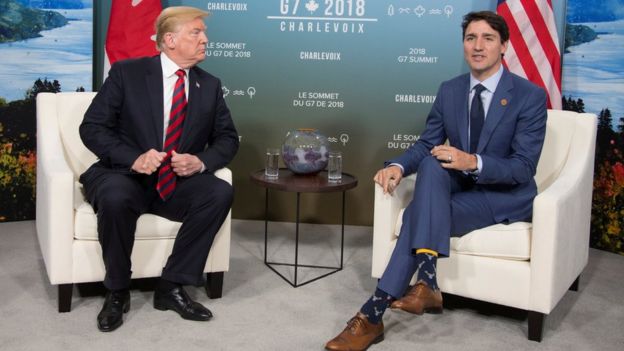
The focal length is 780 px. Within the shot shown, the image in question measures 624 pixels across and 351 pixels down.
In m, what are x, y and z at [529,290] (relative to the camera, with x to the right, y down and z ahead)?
(0.88, 0.47, 3.15)

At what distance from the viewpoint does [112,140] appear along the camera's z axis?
345 centimetres

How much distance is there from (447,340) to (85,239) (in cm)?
157

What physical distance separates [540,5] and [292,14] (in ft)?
4.97

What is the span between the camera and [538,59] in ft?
15.0

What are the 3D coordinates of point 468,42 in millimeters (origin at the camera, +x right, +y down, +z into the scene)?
(700, -595, 3471)

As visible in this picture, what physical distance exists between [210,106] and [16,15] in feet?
6.46

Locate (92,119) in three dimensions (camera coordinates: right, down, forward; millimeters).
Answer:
(-986, -252, 3488)

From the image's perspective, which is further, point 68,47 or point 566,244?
point 68,47

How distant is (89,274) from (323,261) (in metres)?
1.40

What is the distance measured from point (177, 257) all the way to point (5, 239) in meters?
1.70

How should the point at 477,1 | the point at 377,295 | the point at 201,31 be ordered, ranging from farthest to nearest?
the point at 477,1 → the point at 201,31 → the point at 377,295

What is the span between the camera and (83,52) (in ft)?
16.4

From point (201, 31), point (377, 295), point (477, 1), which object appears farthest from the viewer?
point (477, 1)

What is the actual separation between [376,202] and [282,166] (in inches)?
68.1

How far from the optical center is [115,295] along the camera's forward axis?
128 inches

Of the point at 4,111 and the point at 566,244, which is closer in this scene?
the point at 566,244

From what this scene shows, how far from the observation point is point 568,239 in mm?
3277

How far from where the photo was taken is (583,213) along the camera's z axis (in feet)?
11.7

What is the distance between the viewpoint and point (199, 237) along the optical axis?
11.0 feet

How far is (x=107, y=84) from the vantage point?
3520 mm

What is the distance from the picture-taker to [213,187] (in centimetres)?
342
